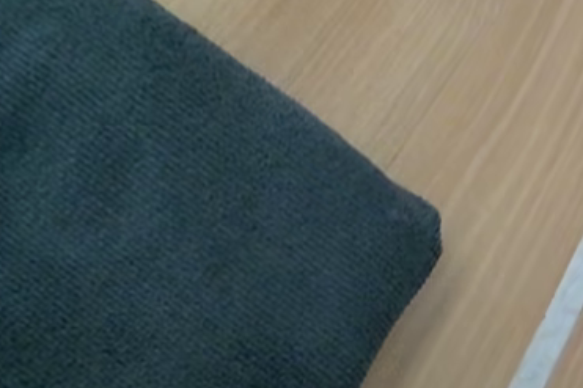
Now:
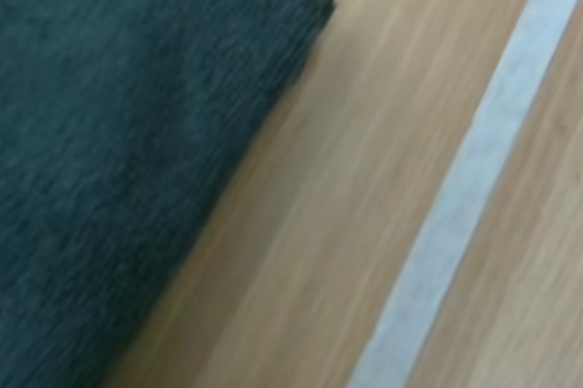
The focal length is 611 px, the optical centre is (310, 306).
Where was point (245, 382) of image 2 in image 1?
out of view
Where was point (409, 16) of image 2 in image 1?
[507, 242]
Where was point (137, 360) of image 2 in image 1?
out of view
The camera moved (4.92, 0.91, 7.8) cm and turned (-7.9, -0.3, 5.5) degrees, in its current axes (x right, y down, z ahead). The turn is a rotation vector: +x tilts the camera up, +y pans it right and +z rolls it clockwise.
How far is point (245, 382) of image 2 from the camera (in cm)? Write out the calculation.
Same point in image 1: out of view, so can't triangulate
Estimated depth ≈ 13.7 cm
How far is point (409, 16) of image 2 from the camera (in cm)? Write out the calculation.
Same point in image 1: (507, 242)
Lens distortion: small
Corrected for the turn = (507, 242) rotated by (7.9, 0.3, -5.5) degrees = (504, 135)
Parallax in y = 135 - 16 = 119 px
Pixels from centre = 135 - 306 = -171 px
Depth = (focal length × move down - pixels from centre × move ahead) / parallax = (611 × 0.91 - (-171) × 7.8) / 119 = (556.01 - (-1333.8)) / 119 = 1889.81 / 119 = 15.9 cm
